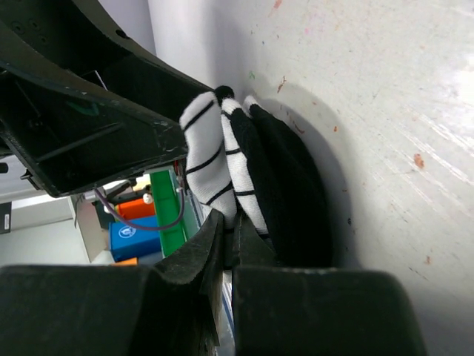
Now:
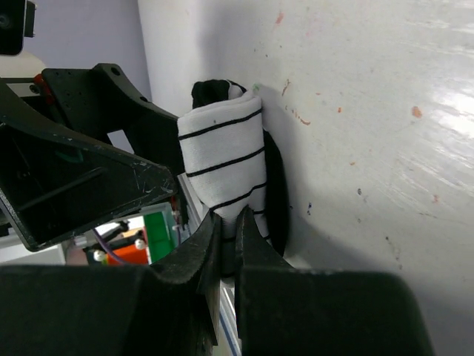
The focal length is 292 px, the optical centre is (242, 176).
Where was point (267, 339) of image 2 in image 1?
on the gripper
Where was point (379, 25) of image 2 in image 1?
[387, 44]
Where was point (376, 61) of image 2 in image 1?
[380, 87]
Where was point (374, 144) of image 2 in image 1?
[368, 179]
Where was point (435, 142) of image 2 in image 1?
[435, 202]
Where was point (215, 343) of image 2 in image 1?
on the gripper
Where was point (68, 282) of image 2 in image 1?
on the gripper
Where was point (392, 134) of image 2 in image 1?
[389, 176]
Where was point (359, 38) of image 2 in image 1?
[363, 53]
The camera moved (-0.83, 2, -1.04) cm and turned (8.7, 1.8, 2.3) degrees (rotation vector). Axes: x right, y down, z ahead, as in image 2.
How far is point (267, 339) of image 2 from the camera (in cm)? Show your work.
Same point in image 1: it moves with the camera, so can't triangulate
Depth ≈ 2.9 cm
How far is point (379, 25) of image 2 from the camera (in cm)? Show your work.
Same point in image 1: (387, 44)
Lens distortion: small
Without the rotation = (387, 44) rotated by (-8.7, -1.8, -2.3) degrees = (364, 91)
Disparity in y = 91 − 25 = 66 px
Pixels from centre = 91 − 176 = -85 px
Depth = (focal length × move down − pixels from centre × move ahead) / disparity = (292 × 2 − (-85) × (-1.04)) / 66 = (584 − 88.4) / 66 = 495.6 / 66 = 7.5 cm
